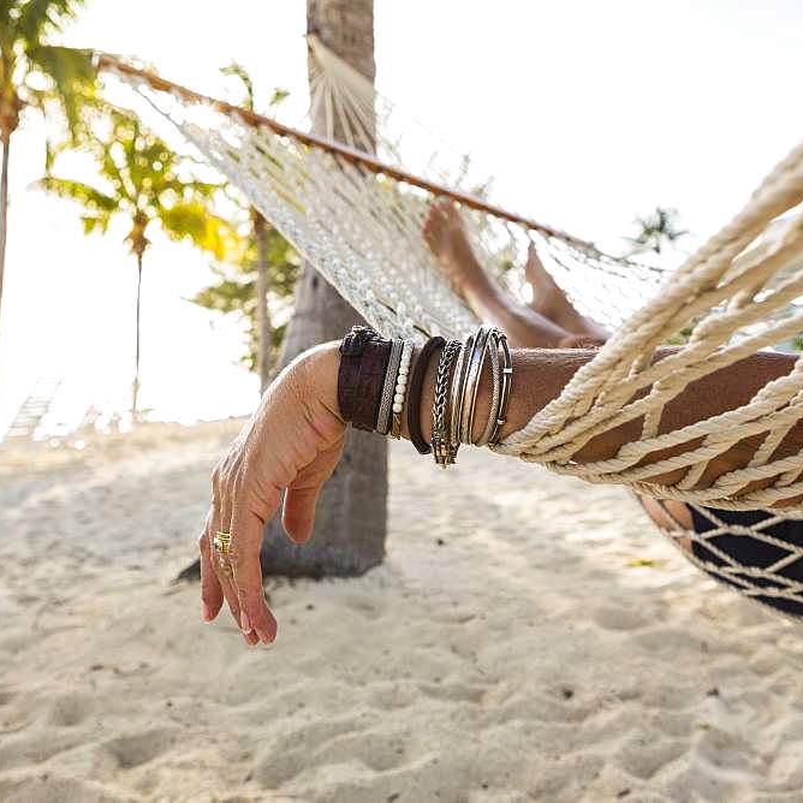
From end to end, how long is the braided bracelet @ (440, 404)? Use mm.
64 mm.
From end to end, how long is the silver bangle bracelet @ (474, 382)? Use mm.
59 mm.
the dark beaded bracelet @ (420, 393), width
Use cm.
0.8 cm.
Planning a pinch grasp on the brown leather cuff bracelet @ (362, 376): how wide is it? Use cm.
2.6 cm.
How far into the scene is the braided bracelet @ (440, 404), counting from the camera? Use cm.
48.0 cm.
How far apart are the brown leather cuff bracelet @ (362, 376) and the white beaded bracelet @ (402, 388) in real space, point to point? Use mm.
23 mm.
